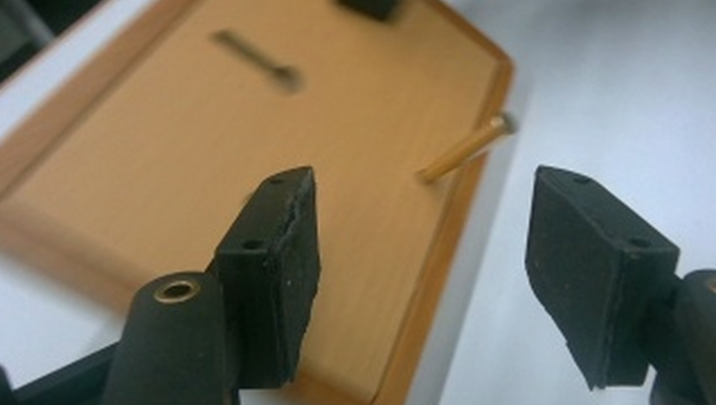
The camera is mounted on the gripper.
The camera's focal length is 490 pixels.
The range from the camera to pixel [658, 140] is 7.6 in.
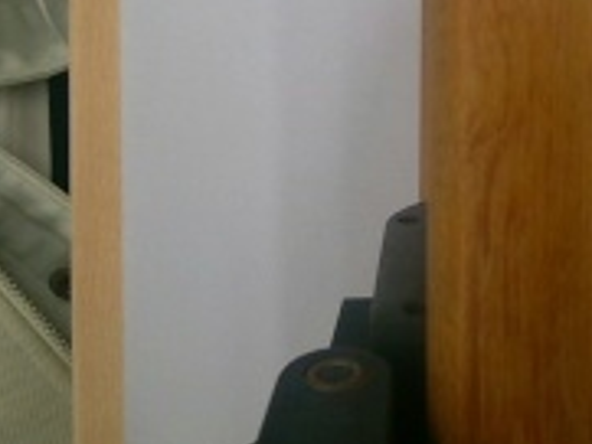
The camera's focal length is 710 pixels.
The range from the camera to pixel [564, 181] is 2.5 in.
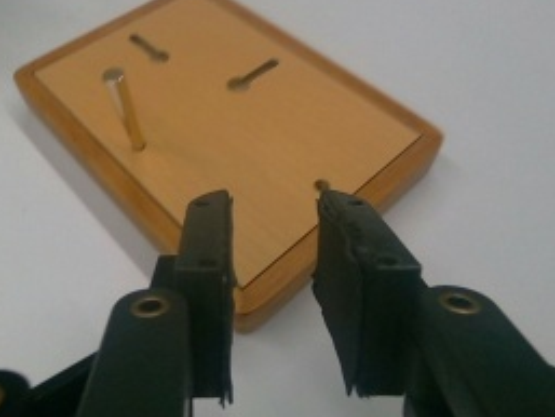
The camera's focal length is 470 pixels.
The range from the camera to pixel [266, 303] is 6.4 in.
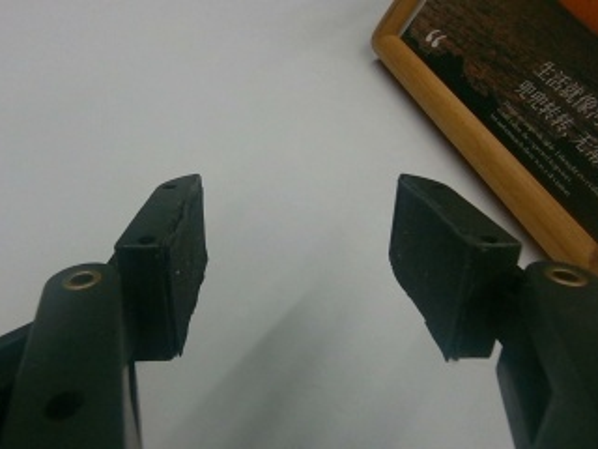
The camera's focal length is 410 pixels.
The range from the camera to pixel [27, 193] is 6.1 in.
